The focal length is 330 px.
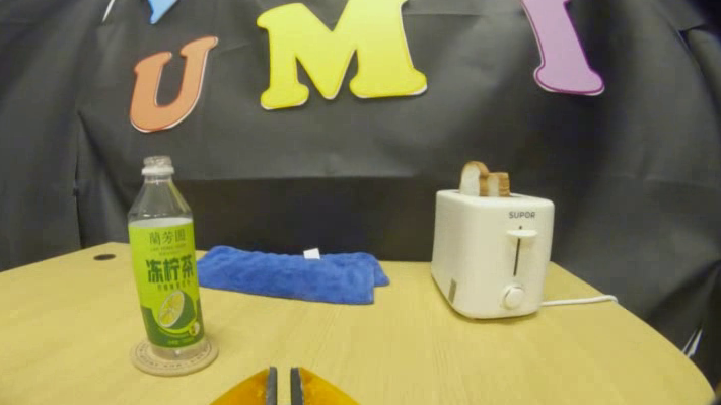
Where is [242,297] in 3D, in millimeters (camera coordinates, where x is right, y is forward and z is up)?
(-163, 431, -150)

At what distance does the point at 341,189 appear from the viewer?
68.5cm

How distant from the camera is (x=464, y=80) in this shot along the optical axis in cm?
59.8

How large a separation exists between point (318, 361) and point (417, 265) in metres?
0.399

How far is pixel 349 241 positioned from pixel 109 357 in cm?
53.1

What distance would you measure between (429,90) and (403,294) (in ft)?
1.427

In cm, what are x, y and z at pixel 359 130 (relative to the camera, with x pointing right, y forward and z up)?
(0.3, 66.9, 16.8)

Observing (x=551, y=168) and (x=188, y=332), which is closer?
(x=188, y=332)

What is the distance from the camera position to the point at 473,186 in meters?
0.497

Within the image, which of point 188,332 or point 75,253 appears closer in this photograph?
point 188,332

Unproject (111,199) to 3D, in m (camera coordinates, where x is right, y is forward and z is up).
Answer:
(-0.797, 0.867, 0.042)

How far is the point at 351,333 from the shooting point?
336 mm

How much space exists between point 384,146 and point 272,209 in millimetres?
292

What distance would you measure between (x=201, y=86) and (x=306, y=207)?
47.4cm

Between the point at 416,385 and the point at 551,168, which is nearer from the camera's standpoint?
the point at 416,385

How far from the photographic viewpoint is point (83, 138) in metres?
0.858

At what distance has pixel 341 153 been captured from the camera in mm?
680

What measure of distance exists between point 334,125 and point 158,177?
48.1cm

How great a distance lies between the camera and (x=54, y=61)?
72.8 centimetres

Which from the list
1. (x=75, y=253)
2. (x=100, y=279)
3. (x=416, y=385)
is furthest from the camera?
(x=75, y=253)

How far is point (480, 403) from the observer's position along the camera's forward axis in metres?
0.203

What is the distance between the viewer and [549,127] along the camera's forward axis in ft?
1.853

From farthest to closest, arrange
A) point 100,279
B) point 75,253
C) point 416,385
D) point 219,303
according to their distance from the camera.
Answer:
1. point 75,253
2. point 100,279
3. point 219,303
4. point 416,385
